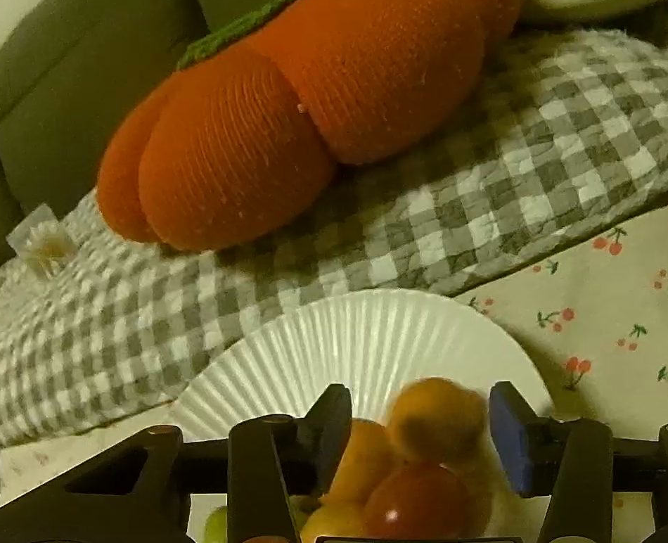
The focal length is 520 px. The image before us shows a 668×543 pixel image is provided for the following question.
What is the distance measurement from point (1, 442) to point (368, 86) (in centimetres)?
50.0

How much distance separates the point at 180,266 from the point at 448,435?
247 millimetres

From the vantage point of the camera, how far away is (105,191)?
35.8 centimetres

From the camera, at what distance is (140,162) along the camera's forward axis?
32.7cm

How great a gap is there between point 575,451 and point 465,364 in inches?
5.12

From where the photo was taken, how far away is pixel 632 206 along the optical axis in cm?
22.0

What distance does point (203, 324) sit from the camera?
0.335m

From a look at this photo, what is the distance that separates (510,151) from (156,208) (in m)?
0.210

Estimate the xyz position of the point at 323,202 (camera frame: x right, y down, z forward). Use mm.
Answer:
(-7, -43, 329)

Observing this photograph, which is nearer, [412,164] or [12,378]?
[412,164]

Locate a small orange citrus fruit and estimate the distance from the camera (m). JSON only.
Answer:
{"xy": [438, 420], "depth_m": 0.186}

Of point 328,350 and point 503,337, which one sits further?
point 328,350

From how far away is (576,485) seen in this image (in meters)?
0.068

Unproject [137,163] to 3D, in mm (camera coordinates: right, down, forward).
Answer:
(-133, -70, 328)

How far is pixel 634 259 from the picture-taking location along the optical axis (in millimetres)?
212

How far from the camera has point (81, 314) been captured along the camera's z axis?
0.409 metres

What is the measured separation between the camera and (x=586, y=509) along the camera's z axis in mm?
61

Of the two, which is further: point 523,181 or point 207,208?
point 207,208
